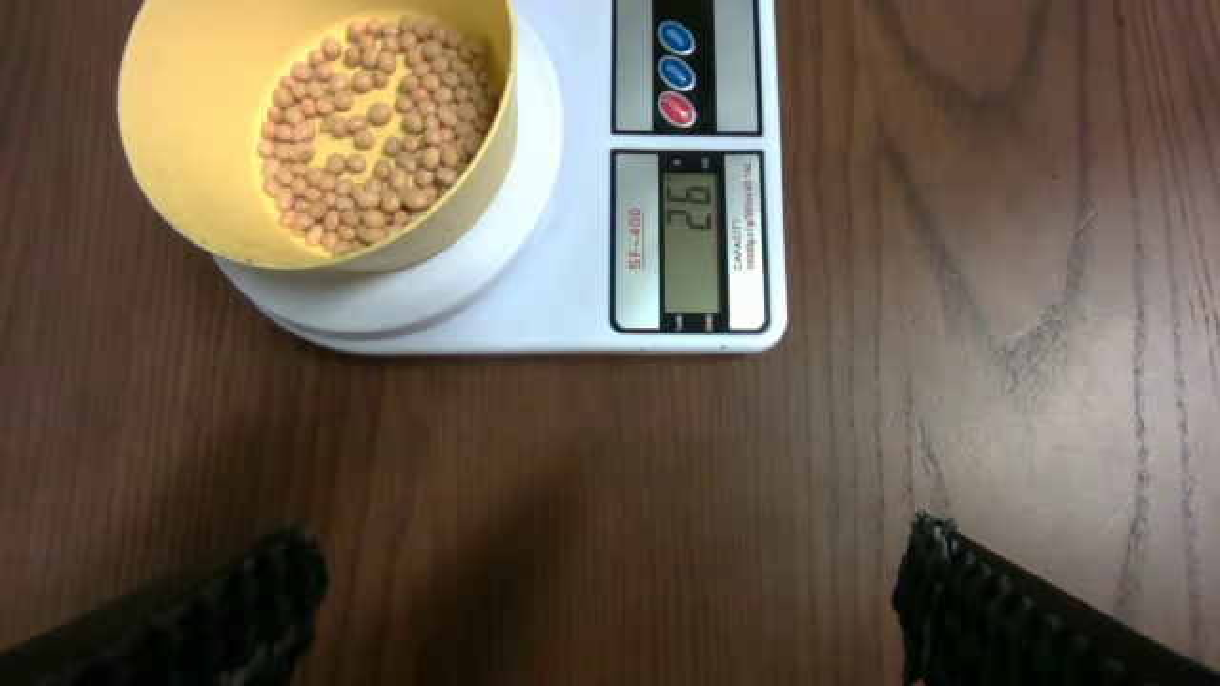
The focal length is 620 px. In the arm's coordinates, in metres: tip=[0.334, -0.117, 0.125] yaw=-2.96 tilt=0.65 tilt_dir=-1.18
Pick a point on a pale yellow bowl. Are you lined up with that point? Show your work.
Pale yellow bowl: pixel (214, 48)
Going straight down, the gripper lands at: (666, 502)
Offset right in the picture ~ -0.141 m
Offset up in the picture ~ 0.145 m
Picture right, in the arm's axes = (cos(yaw), sin(yaw)) = (cos(-2.96), sin(-2.96)) = (-0.984, -0.181)
Picture up, in the arm's axes = (-sin(yaw), cos(yaw)) = (0.181, -0.984)
Move = offset right * picture right + offset up * picture up = -0.141 * (-0.984, -0.181) + 0.145 * (0.181, -0.984) = (0.165, -0.117) m
New position = tip + move = (0.334, -0.117) + (0.165, -0.117) = (0.499, -0.234) m
Length of the move = sqrt(0.165**2 + (-0.117)**2) = 0.202 m
Lined up (within 0.02 m)? 0.202 >= 0.02, so no
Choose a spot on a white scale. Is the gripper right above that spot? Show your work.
White scale: pixel (616, 258)
Going straight down, the gripper lands at: (666, 502)
Offset right in the picture ~ -0.016 m
Offset up in the picture ~ 0.084 m
Picture right, in the arm's axes = (cos(yaw), sin(yaw)) = (cos(-2.96), sin(-2.96)) = (-0.984, -0.181)
Picture up, in the arm's axes = (-sin(yaw), cos(yaw)) = (0.181, -0.984)
Move = offset right * picture right + offset up * picture up = -0.016 * (-0.984, -0.181) + 0.084 * (0.181, -0.984) = (0.031, -0.080) m
New position = tip + move = (0.334, -0.117) + (0.031, -0.080) = (0.365, -0.197) m
Length of the move = sqrt(0.031**2 + (-0.080)**2) = 0.086 m
Lined up (within 0.02 m)? 0.086 >= 0.02, so no
